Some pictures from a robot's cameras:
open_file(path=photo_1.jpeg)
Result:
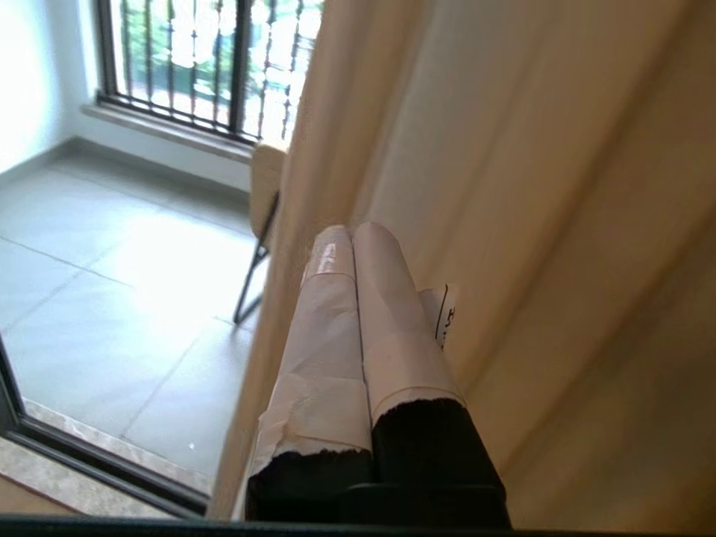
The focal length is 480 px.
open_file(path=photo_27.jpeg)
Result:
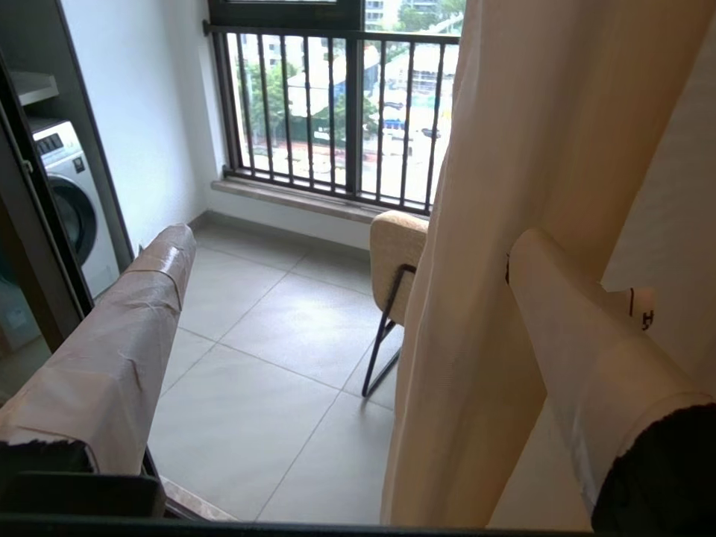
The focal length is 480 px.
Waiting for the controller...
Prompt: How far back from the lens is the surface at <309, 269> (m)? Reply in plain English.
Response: 2.47 m.

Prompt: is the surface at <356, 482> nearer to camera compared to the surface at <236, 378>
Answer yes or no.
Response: Yes

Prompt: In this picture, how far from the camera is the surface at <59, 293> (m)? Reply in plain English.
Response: It's 0.93 m away.

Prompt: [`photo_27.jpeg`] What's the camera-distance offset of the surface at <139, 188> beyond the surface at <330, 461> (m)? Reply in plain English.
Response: 0.78 m, approximately.

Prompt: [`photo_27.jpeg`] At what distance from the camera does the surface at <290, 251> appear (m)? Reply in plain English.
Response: 2.60 m.

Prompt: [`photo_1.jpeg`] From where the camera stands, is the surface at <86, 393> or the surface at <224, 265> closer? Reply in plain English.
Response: It's the surface at <86, 393>.

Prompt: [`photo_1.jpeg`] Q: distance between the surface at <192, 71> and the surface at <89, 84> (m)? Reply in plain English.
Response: It comes to 0.56 m.

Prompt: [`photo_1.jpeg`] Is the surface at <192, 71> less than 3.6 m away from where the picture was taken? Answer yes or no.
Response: Yes

